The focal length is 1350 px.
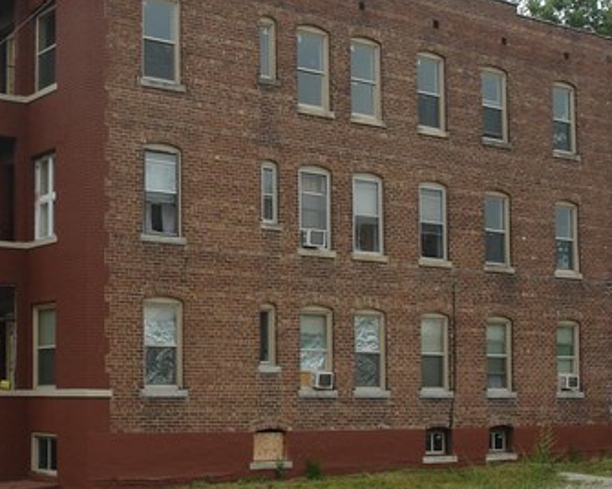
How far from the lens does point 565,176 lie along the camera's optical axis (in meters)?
37.9

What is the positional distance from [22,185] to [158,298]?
4.01 meters

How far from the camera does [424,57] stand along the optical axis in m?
34.5

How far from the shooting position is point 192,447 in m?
28.1

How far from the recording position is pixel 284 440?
98.9 ft

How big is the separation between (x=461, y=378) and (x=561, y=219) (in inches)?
249

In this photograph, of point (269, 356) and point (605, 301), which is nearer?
point (269, 356)

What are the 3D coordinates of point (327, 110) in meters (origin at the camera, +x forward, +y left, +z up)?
(31.79, -0.52, 3.16)

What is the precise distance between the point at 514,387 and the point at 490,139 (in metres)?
6.48

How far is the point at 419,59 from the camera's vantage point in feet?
112

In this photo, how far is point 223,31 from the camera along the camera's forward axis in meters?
29.5

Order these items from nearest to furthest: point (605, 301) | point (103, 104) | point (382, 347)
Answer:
point (103, 104), point (382, 347), point (605, 301)

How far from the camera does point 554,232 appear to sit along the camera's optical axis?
37378mm

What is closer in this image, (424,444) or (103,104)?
(103,104)

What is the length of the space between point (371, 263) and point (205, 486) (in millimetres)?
7524

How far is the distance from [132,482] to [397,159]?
11.0 m

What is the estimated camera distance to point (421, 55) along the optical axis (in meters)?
34.3

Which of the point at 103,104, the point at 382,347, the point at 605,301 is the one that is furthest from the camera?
the point at 605,301

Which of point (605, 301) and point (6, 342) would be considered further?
point (605, 301)

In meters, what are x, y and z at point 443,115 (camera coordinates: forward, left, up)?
(34.75, -3.49, 3.30)

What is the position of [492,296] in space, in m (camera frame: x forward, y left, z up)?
(35.43, -4.78, -1.32)

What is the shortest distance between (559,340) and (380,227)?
7.33m

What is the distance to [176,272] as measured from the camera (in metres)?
28.2
